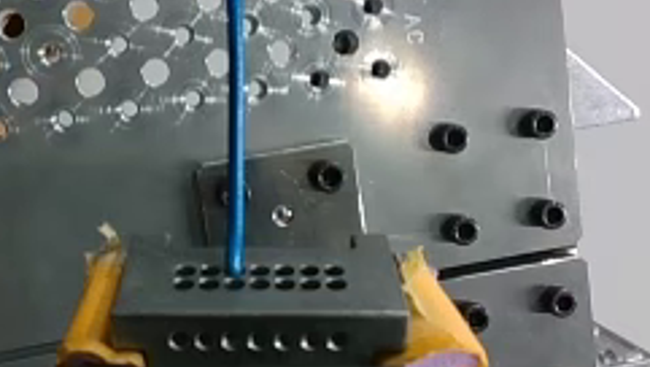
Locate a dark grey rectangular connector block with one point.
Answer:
[262, 292]

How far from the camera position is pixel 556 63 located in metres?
0.27

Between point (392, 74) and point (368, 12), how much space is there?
0.069ft

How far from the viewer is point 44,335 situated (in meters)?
0.25

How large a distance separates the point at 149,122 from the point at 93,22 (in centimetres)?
3.4

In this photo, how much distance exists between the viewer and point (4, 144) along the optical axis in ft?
0.77

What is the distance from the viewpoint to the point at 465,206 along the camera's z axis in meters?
0.27

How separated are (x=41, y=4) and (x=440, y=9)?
0.12 metres

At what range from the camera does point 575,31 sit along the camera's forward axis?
29.7cm

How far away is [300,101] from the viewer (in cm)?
25.4

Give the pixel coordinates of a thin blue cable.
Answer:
(233, 55)

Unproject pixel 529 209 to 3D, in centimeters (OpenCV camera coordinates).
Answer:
(6.7, 0.8, 27.7)

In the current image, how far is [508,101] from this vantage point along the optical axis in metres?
0.27

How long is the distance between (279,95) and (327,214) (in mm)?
40

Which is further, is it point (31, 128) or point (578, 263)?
point (578, 263)

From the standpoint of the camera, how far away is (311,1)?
251mm

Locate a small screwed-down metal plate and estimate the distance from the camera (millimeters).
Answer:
(303,182), 253 millimeters

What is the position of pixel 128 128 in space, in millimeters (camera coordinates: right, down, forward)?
(-60, -17, 243)

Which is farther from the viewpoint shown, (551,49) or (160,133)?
(551,49)
